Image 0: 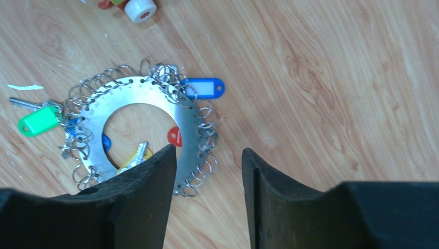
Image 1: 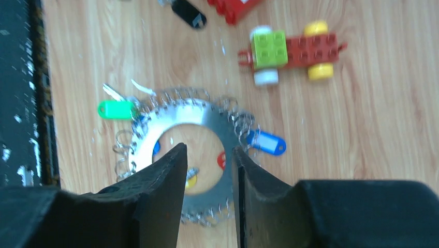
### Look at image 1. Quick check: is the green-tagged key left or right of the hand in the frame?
Left

